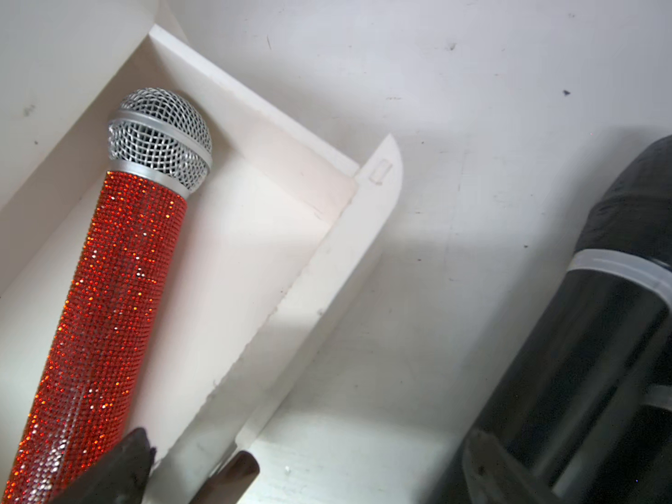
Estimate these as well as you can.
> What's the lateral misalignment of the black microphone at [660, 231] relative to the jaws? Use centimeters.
13.4 centimetres right
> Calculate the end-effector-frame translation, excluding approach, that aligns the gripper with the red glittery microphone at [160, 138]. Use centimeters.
7.2 centimetres left / 7.6 centimetres up
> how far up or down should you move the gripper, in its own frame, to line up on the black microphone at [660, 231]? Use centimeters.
4.9 centimetres up
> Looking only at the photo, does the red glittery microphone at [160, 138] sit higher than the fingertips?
yes
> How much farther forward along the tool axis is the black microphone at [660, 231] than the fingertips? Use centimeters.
approx. 4.9 centimetres
